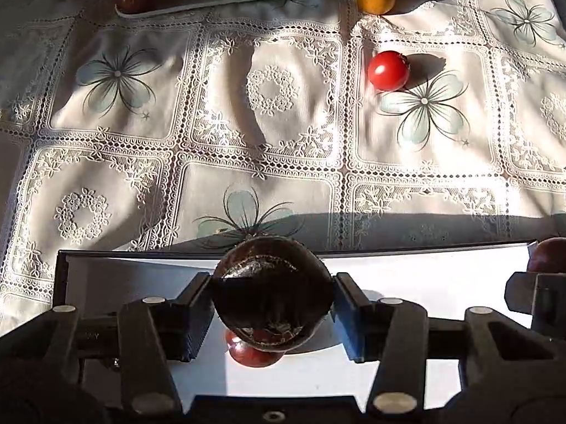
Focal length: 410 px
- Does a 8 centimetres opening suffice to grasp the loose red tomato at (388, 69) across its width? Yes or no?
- Yes
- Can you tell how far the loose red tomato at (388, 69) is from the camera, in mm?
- Estimated at 316 millimetres.
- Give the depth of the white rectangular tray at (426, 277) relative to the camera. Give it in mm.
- Roughly 271 millimetres from the viewpoint.
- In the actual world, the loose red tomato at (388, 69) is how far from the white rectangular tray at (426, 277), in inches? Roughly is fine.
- Roughly 7 inches.
